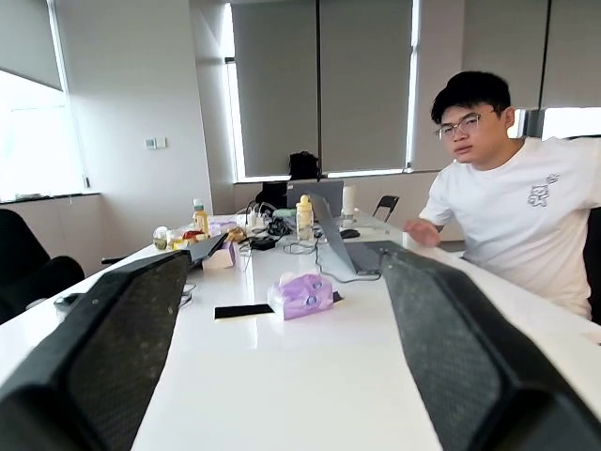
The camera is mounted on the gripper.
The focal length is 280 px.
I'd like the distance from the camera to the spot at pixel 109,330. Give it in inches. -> Looks like 2.4 inches.
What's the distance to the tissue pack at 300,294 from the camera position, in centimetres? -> Approximately 56.7 centimetres.
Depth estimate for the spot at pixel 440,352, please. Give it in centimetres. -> I'd say 6.6 centimetres.
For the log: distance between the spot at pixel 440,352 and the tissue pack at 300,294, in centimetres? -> ~50.8 centimetres
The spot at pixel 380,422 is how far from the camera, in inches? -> Around 12.8 inches.
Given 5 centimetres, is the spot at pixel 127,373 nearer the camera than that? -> Nope.
